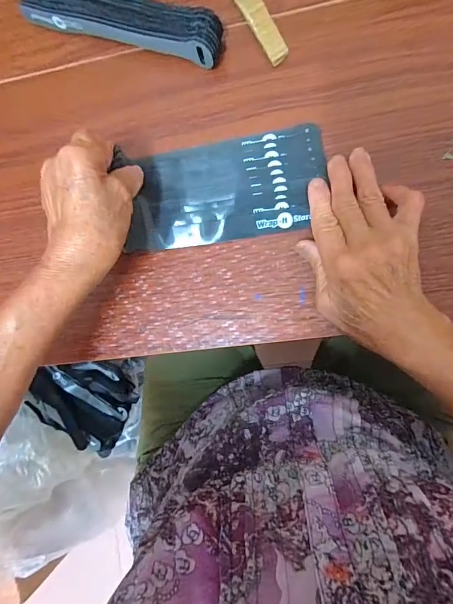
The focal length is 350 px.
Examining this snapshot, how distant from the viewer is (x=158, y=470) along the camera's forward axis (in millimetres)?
369

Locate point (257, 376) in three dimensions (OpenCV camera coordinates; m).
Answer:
(0.035, 0.082, 0.391)

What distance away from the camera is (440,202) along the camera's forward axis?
0.287 meters

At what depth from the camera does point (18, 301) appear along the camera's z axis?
9.01 inches

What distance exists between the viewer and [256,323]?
33.0 cm

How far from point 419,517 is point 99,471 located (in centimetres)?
78.7

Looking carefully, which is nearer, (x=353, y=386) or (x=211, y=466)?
(x=211, y=466)

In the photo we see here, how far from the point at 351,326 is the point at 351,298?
0.023 m

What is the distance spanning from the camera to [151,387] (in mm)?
423

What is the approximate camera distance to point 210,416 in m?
0.364

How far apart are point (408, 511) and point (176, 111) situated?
0.357 m

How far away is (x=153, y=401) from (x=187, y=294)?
0.167m

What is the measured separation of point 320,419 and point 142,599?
7.30 inches

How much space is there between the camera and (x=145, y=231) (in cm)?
30.6

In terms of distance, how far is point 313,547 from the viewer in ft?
0.679

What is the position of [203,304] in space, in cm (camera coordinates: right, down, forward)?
(-2.1, 0.2, 32.6)

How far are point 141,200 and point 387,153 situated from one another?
0.720 ft

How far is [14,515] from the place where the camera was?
608mm

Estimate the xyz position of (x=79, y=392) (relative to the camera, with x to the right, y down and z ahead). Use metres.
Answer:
(-0.281, 0.171, 0.685)

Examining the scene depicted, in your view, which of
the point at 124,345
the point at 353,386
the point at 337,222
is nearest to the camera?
the point at 337,222

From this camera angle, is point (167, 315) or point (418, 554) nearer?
point (418, 554)

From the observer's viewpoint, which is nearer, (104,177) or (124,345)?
(104,177)

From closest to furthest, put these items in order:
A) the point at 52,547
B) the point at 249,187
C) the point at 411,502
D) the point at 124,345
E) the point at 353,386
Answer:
the point at 411,502, the point at 249,187, the point at 124,345, the point at 353,386, the point at 52,547
